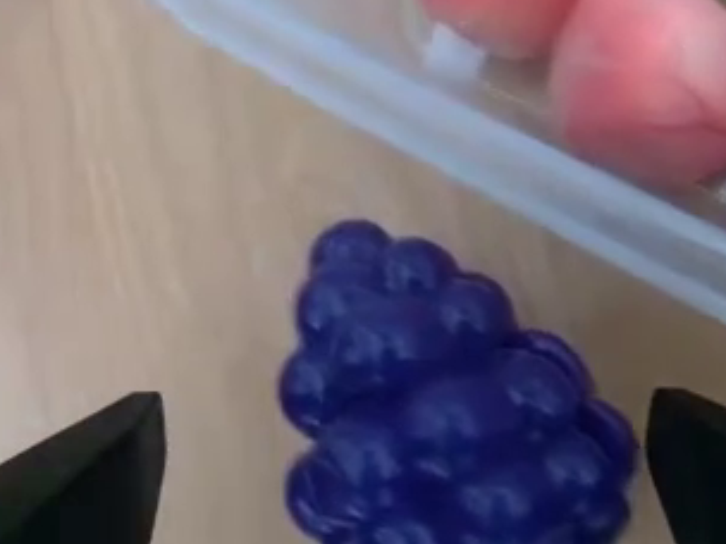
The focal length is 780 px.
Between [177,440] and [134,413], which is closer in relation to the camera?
[134,413]

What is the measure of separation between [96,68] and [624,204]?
0.435ft

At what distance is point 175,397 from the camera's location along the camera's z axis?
0.525 feet

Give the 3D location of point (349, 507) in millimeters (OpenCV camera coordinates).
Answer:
(-2, 30, 97)

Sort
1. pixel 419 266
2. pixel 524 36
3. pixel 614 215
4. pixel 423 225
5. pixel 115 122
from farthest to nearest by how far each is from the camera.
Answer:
pixel 115 122
pixel 423 225
pixel 524 36
pixel 419 266
pixel 614 215

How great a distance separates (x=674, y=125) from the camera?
10.7cm

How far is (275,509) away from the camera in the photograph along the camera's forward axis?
150 mm

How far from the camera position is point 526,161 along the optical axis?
88 mm

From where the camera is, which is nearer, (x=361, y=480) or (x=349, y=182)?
(x=361, y=480)

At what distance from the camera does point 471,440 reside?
0.094 m

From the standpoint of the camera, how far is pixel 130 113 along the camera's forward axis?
0.171 metres

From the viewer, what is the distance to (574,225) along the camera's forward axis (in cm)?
8.7

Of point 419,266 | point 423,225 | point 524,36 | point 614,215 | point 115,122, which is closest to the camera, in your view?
point 614,215

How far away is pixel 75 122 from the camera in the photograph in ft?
0.575

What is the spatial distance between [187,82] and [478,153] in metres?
0.096

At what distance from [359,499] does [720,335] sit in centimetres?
6.9

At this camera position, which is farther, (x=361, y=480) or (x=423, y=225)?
(x=423, y=225)

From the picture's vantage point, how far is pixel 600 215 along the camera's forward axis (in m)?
0.085

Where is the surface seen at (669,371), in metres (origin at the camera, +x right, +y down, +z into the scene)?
(0.051, 0.017, 0.130)

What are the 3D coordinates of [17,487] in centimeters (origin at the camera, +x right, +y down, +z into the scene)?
(-3.3, 2.1, 7.2)

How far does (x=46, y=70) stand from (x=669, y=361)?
14.8cm

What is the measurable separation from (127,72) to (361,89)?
95 millimetres

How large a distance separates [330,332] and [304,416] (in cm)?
1.2
